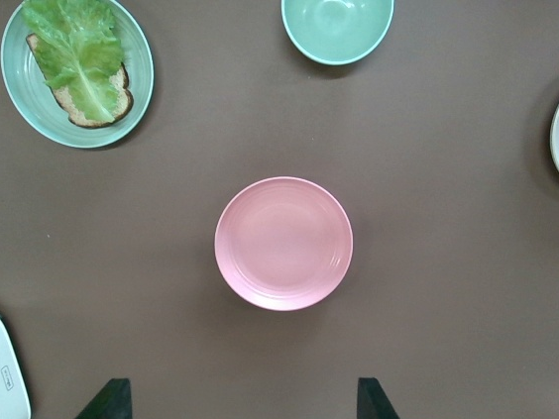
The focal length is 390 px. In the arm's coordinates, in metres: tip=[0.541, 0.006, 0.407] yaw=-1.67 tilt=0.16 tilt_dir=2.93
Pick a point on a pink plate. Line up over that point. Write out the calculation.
Pink plate: at (282, 243)
Spot straight below the gripper: (267, 215)
Offset right in the picture ~ 0.022 m
Offset up in the picture ~ -0.042 m
Picture right, in the arm's axes = (cos(yaw), sin(yaw)) = (cos(-1.67), sin(-1.67)) = (-0.099, -0.995)
Picture up, in the arm's axes = (-sin(yaw), cos(yaw)) = (0.995, -0.099)
Move = offset right * picture right + offset up * picture up = 0.022 * (-0.099, -0.995) + (-0.042) * (0.995, -0.099) = (-0.044, -0.018) m
Target = tip + move = (0.541, 0.006) + (-0.044, -0.018) = (0.497, -0.012) m
Distance to move = sqrt((-0.044)**2 + (-0.018)**2) = 0.048 m
Lined up before the move (within 0.02 m)? 0.048 >= 0.02, so no
